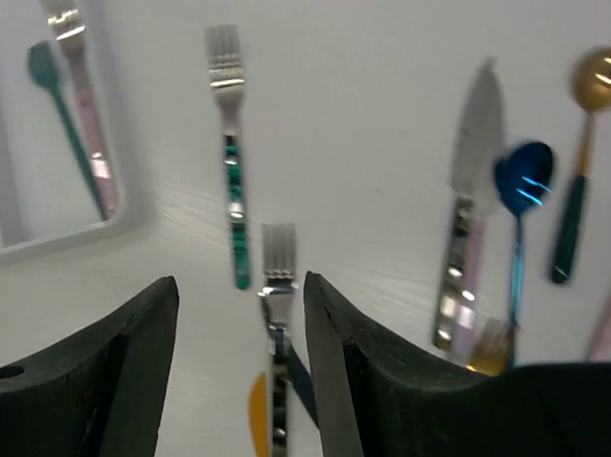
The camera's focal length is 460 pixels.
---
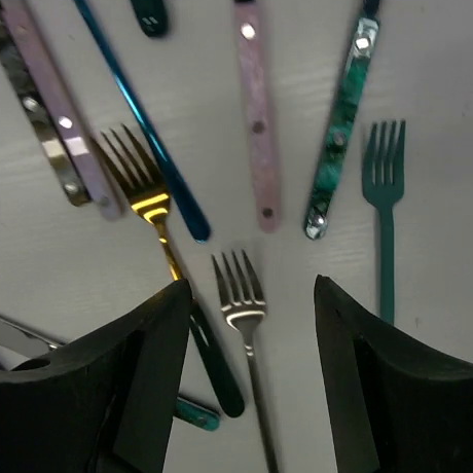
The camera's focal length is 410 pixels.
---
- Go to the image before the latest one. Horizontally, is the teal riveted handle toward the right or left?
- Right
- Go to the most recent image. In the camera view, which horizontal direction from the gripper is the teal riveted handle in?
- Left
